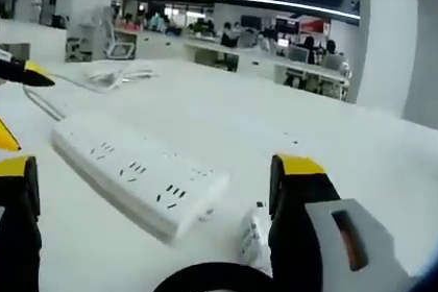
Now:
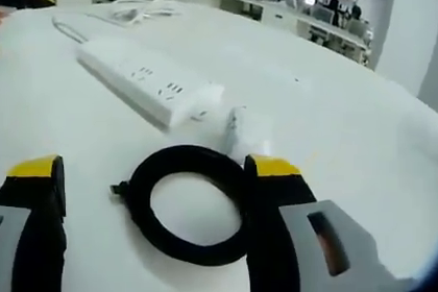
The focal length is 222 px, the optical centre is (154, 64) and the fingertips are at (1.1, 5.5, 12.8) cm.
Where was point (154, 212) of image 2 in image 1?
out of view
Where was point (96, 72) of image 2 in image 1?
[75, 162]
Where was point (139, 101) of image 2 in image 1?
[132, 207]
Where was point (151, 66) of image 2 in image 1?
[142, 160]
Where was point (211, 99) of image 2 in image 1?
[218, 197]
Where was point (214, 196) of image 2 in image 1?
out of view
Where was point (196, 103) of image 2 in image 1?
[204, 208]
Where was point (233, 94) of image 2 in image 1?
[236, 177]
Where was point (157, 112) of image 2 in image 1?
[159, 223]
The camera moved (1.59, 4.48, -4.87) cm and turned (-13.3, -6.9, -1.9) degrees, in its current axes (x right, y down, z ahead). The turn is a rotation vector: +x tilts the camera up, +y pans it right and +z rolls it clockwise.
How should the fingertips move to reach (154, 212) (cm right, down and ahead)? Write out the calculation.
In image 1: out of view, so can't triangulate
Depth by eye ≈ 13.0 cm
Right of the camera ≈ 0.0 cm
Down from the camera ≈ 10.4 cm
Offset = (right, down, depth) - fingertips = (0.0, 10.4, 13.0) - (1.1, 5.5, 12.8) = (-1.1, 4.9, 0.2) cm
Would closing now pinch that exact spot? no
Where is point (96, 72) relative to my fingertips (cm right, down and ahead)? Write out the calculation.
In image 1: (75, 162)
Lens distortion: too large to triangulate
Depth by eye ≈ 30.8 cm
Right of the camera ≈ -8.2 cm
Down from the camera ≈ 1.1 cm
Offset = (right, down, depth) - fingertips = (-8.2, 1.1, 30.8) - (1.1, 5.5, 12.8) = (-9.3, -4.4, 18.0) cm
Would closing now pinch that exact spot? no
